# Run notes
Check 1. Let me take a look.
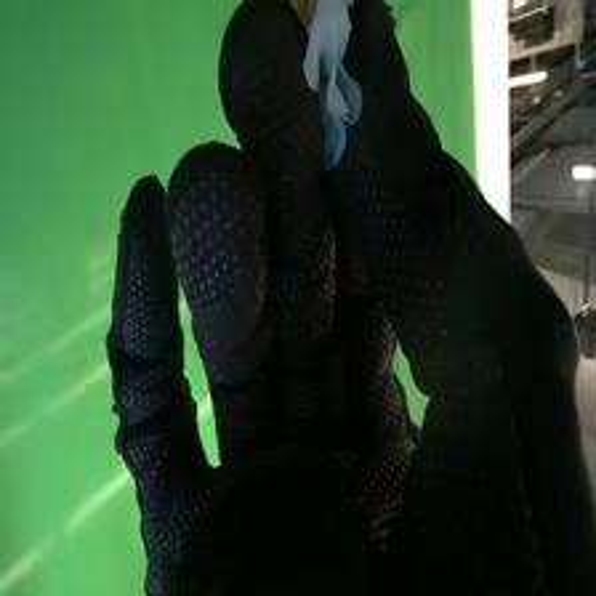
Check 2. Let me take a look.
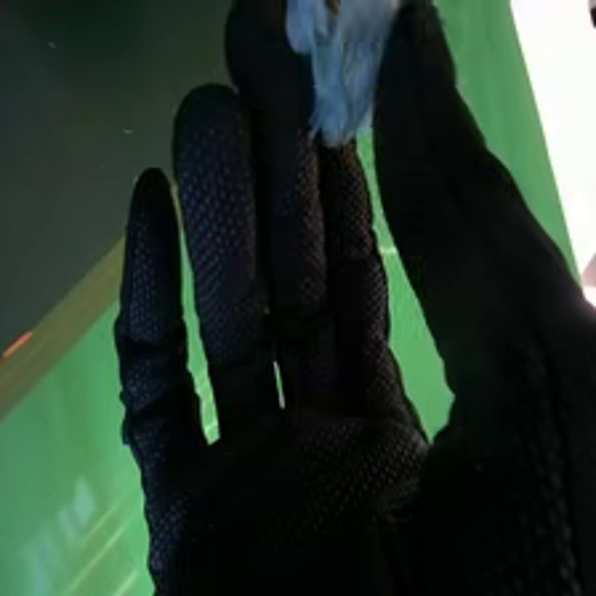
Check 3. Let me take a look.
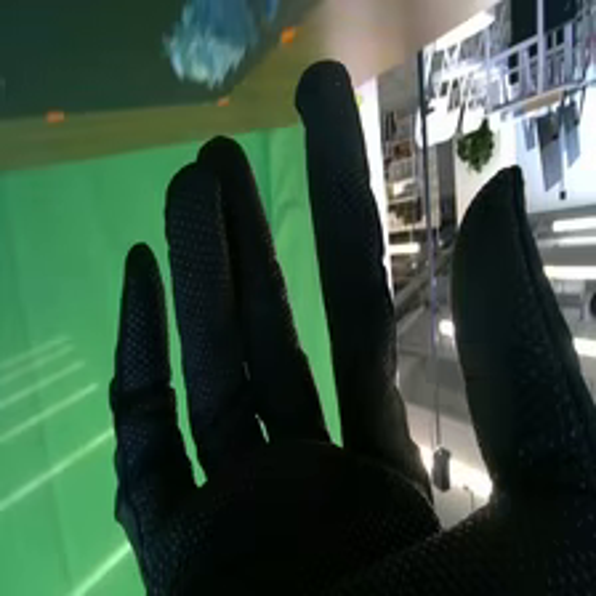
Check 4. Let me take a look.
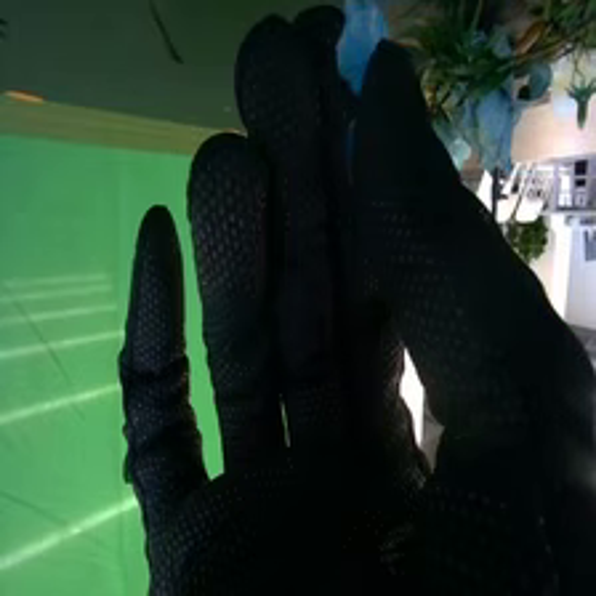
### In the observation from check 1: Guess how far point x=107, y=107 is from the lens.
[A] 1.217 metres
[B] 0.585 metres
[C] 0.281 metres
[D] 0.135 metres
B

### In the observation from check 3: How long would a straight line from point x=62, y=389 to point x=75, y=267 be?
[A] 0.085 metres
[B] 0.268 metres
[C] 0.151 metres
C

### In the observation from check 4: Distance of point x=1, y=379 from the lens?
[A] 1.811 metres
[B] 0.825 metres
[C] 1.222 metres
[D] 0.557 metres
D

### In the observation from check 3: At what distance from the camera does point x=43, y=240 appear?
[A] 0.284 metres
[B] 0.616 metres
B

